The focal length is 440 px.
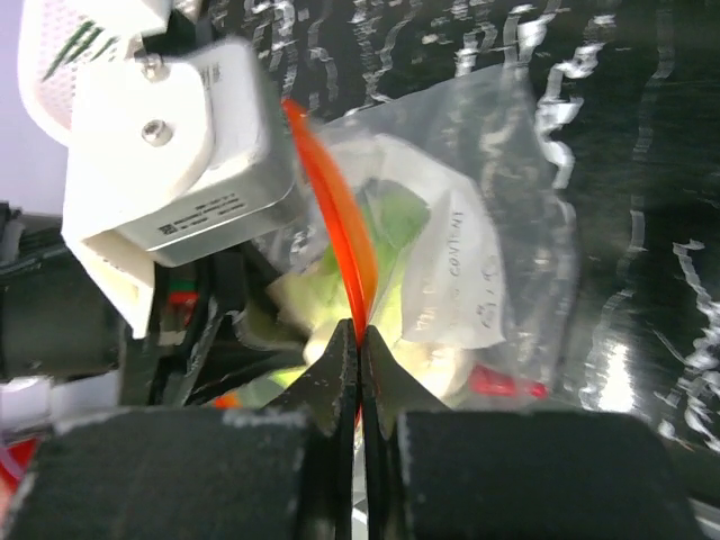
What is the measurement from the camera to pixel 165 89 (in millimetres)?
93

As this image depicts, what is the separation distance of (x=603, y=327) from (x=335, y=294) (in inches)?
7.82

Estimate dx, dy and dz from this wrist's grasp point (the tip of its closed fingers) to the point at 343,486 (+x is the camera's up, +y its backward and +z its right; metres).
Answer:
(-0.009, 0.090, -0.001)

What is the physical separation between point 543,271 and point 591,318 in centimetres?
4.4

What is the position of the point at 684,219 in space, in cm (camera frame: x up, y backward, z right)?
(3.4, -26.6, 19.6)

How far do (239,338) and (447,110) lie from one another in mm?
252

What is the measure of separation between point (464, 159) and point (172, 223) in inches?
10.77

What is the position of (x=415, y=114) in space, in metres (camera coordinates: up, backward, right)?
(0.131, -0.360, 0.042)

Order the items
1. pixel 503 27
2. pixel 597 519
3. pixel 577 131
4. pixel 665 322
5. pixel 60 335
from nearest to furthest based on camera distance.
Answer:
pixel 597 519 < pixel 60 335 < pixel 665 322 < pixel 577 131 < pixel 503 27

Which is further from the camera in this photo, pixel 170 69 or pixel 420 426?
pixel 170 69

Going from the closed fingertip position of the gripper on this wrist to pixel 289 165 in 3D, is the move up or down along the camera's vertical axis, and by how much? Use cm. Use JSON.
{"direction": "up", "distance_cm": 4.7}

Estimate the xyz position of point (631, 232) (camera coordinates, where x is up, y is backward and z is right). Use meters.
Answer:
(0.027, -0.282, 0.173)

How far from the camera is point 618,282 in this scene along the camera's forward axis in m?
0.29

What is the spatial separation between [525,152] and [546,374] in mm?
160

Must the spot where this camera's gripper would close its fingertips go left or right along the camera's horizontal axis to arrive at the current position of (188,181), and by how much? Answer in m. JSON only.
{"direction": "left", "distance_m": 0.037}

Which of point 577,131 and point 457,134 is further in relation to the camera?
point 457,134

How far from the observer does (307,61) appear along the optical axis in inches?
16.42

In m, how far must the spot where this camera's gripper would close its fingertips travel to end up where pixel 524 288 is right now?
0.21

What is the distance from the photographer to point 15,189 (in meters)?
0.69

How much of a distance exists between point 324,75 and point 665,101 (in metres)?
0.27

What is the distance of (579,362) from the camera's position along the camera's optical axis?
0.998 ft

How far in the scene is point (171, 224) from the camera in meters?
0.11

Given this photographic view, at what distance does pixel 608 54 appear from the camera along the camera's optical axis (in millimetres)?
283

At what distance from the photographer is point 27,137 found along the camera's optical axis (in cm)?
68.6

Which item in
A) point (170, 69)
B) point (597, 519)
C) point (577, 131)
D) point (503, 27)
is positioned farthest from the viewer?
point (503, 27)

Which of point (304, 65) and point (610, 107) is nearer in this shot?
point (610, 107)

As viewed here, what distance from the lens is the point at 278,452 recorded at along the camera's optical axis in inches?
1.30
